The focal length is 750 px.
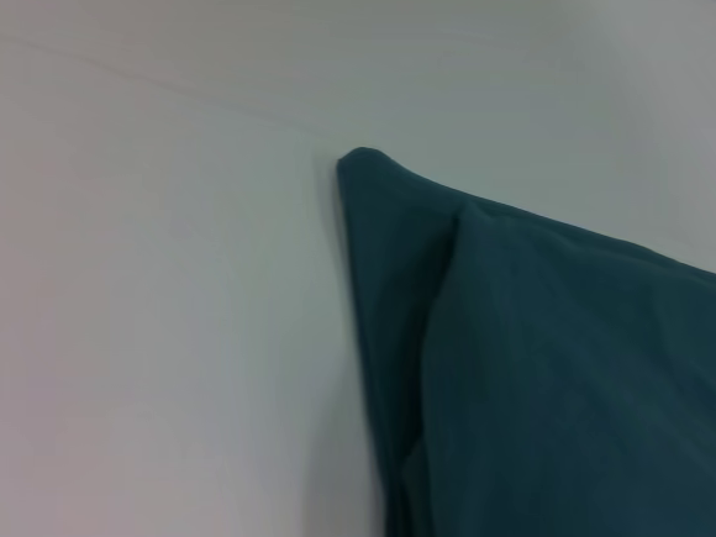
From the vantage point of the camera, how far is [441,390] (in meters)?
0.269

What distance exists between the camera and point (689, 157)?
553 mm

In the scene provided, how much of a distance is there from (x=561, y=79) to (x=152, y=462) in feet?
1.451

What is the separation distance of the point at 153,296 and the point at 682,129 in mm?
482

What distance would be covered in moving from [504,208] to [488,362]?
0.125m

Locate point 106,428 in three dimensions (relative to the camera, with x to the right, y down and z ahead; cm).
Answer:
(-6.9, 4.4, 20.9)

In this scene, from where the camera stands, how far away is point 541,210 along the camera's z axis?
40.0 centimetres

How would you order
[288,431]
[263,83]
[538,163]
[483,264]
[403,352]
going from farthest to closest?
1. [538,163]
2. [263,83]
3. [483,264]
4. [403,352]
5. [288,431]

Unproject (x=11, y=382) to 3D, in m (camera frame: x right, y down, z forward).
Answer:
(-0.094, 0.031, 0.207)

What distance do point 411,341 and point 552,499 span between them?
73 millimetres

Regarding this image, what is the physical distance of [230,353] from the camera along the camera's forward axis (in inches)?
9.67

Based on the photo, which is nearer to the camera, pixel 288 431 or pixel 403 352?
pixel 288 431

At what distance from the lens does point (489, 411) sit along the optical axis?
0.261 m

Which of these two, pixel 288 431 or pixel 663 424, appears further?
pixel 663 424

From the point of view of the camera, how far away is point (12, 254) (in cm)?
23.6

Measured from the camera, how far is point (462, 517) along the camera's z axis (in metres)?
0.234

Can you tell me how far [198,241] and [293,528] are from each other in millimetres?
112

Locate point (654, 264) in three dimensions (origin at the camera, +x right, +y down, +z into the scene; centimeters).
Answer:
(16.0, -0.2, 40.7)

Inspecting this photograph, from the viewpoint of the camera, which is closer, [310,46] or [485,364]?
[485,364]

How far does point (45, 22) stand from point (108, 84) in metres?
0.043

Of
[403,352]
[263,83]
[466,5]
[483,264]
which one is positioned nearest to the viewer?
[403,352]

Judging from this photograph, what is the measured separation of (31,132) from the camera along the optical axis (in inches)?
10.93

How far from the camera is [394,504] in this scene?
0.230m
